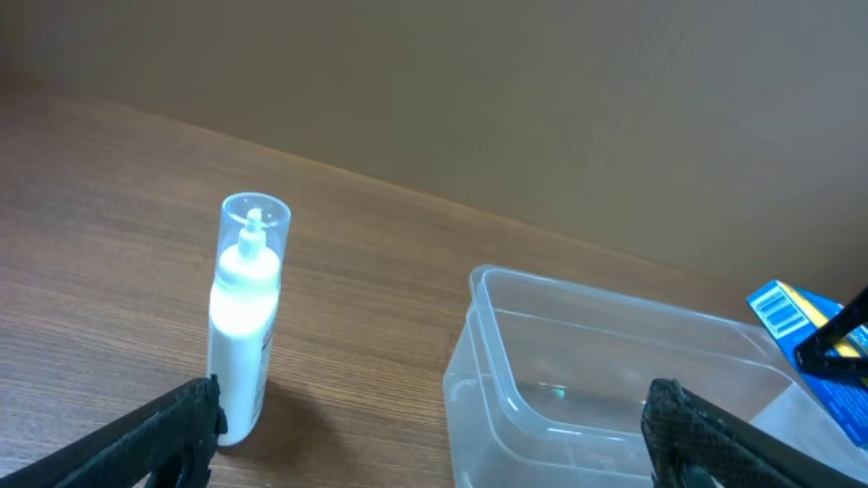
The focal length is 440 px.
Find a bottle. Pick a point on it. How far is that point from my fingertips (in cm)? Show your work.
Where the fingertips would meet: at (431, 401), depth ≈ 9.5 cm
Bottle: at (254, 218), depth ≈ 19.8 cm
Forward = object depth − fingertip depth = 19.8 − 9.5 = 10.3 cm
Right of the fingertips ≈ -8.1 cm
Down from the fingertips ≈ -4.6 cm
Straight-line distance = √(forward² + right² + down²) = √(10.3² + (-8.1)² + (-4.6)²) = 13.9 cm
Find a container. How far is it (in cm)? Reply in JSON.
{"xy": [567, 344], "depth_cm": 34.5}
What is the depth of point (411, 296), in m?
0.409
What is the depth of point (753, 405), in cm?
38.4
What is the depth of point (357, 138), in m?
0.573
